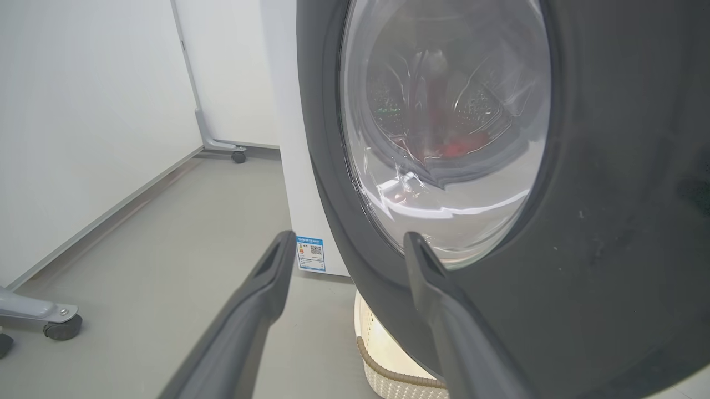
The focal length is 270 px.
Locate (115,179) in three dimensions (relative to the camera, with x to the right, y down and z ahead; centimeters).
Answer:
(-77.2, -11.5, 84.2)

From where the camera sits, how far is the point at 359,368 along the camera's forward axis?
49.9cm

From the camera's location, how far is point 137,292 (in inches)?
24.59

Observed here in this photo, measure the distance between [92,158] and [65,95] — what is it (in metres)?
0.180

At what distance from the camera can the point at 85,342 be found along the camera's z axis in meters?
0.522

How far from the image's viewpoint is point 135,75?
2.782 feet

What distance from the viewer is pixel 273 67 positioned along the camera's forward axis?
1.344 feet

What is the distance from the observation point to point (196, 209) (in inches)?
35.93

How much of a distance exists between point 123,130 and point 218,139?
0.398m

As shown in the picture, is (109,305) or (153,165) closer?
(109,305)

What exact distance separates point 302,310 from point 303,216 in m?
0.213

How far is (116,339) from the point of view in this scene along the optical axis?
1.733ft

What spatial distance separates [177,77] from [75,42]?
0.363 meters

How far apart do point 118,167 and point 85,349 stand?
0.587 metres

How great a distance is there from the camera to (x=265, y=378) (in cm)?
47.7

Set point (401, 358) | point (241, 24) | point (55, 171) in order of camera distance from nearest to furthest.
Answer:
point (401, 358)
point (55, 171)
point (241, 24)

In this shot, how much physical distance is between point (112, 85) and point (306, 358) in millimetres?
971

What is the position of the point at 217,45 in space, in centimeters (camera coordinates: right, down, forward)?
(-51.4, -63.6, 98.1)

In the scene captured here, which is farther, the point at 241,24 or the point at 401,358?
the point at 241,24

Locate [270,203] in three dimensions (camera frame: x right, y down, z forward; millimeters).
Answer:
(-296, -40, 947)

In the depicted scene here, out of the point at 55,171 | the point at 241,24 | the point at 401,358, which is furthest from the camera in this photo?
the point at 241,24

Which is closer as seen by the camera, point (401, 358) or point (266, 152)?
point (401, 358)

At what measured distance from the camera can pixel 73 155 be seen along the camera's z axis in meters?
0.708
